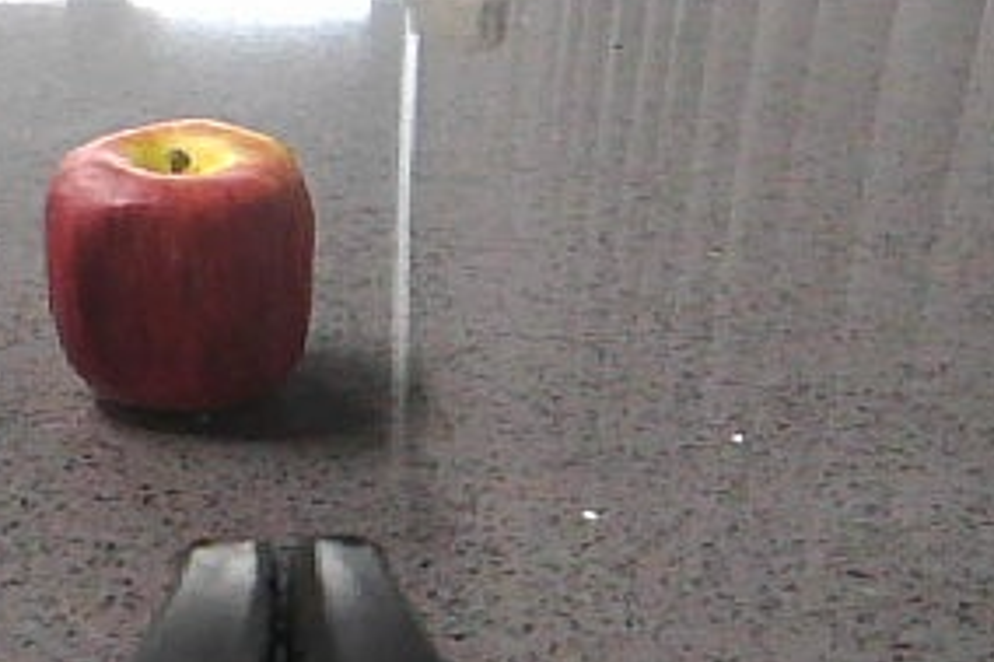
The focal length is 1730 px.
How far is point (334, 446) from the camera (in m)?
0.411
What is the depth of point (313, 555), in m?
0.117
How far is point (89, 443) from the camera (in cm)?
41.0
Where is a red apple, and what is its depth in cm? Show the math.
Location: (176, 271)
Opposite edges: (180, 120), (180, 415)
Apparent size = 415 - 120 = 295 px
Real size ≈ 7.4 cm
Distance = focal length × real size / apparent size = 1730 × 7.4 / 295 = 43.4 cm
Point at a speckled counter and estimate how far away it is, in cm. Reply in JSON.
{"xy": [848, 495], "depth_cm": 39.6}
